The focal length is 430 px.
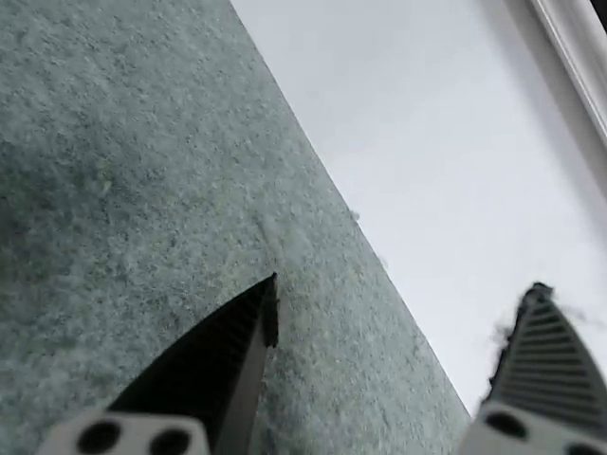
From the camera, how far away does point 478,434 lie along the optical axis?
0.230ft

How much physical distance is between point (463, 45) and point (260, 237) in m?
0.253

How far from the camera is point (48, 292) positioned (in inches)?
6.77

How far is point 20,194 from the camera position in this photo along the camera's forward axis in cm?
18.0

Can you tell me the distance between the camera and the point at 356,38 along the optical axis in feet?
1.352

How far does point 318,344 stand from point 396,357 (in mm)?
126

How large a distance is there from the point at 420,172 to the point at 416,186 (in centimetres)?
1.4

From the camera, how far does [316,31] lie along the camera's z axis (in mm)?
424

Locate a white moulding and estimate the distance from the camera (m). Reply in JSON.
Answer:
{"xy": [579, 48], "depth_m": 0.326}

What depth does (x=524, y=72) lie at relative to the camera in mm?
369

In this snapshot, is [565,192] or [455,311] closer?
[565,192]

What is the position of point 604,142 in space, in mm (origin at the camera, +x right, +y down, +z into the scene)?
(240, -69, 341)

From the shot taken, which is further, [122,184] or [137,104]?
[137,104]

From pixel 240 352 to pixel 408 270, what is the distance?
387 mm

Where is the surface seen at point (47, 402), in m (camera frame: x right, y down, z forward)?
(-0.093, 0.063, 0.156)

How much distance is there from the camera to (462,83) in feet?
1.280

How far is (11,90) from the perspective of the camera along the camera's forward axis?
197 mm

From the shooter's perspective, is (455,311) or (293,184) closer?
(293,184)
